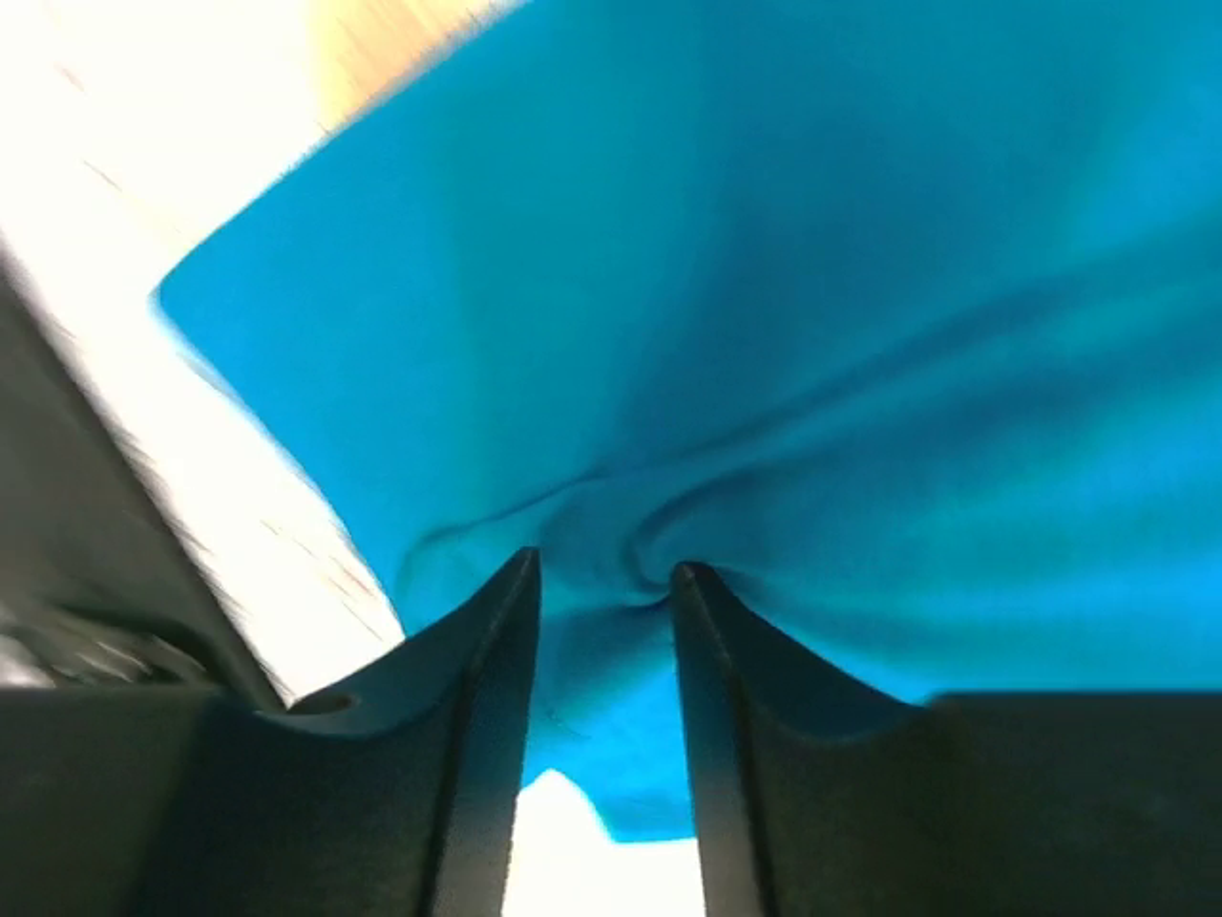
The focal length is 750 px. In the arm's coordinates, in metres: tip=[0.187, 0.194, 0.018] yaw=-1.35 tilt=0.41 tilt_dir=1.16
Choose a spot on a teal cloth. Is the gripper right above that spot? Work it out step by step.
Teal cloth: pixel (825, 300)
Spot straight below the gripper: (604, 563)
Gap right in the image ≈ 0.033 m
Gap up in the image ≈ 0.058 m
Image right, in the arm's axes = (cos(yaw), sin(yaw)) = (cos(-1.35), sin(-1.35)) = (0.219, -0.976)
Image up, in the arm's axes = (-sin(yaw), cos(yaw)) = (0.976, 0.219)
Move = gap right × image right + gap up × image up = 0.033 × (0.219, -0.976) + 0.058 × (0.976, 0.219) = (0.064, -0.020) m
Goal = tip + move = (0.187, 0.194) + (0.064, -0.020) = (0.251, 0.174) m
Length of the move = √(0.064² + (-0.020)²) = 0.067 m
Lined up (within 0.02 m)? 0.067 ≥ 0.02, so no
